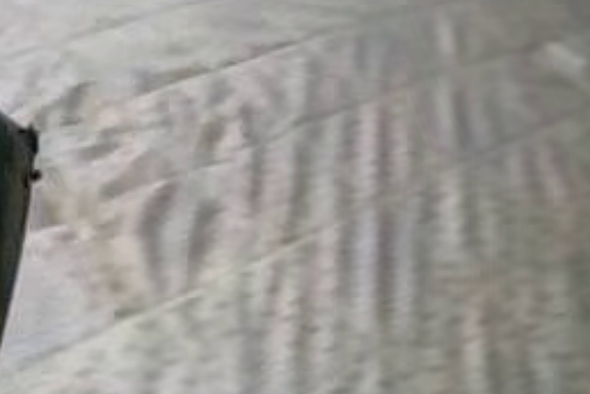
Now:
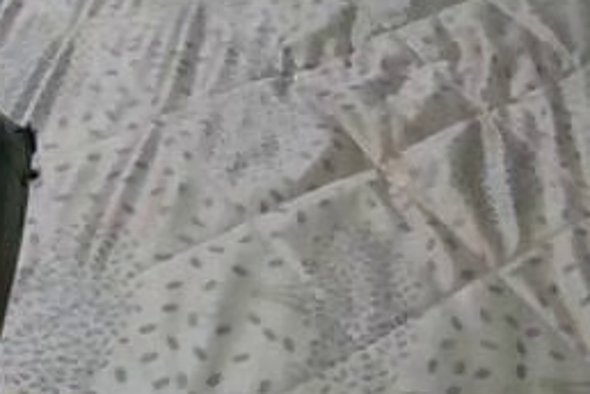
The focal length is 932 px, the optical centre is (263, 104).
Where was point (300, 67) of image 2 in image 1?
hidden
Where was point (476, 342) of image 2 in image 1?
[110, 372]
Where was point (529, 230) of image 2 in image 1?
[196, 273]
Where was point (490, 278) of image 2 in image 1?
[142, 316]
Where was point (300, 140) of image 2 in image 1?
out of view
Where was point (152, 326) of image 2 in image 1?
out of view
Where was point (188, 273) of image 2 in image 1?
out of view
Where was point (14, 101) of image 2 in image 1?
out of view
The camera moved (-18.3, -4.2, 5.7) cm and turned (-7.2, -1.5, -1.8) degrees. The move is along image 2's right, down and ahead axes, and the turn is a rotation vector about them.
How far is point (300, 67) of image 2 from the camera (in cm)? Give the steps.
Same point in image 1: hidden, so can't triangulate
Depth: about 61.5 cm
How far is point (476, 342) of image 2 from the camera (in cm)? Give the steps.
Same point in image 1: (110, 372)
Lens distortion: small
Without the rotation = (110, 372) rotated by (7.2, 1.5, 1.8) degrees = (132, 244)
Disparity in x = 132 - 476 = -344 px
Pixels from centre = 132 - 263 = -131 px
Depth = (focal length * move right - pixels from centre * move ahead) / disparity = (932 * (-18.3) - (-131) * 5.7) / (-344) = (-17055.6 - (-746.7)) / (-344) = -16308.9 / (-344) = 47.4 cm
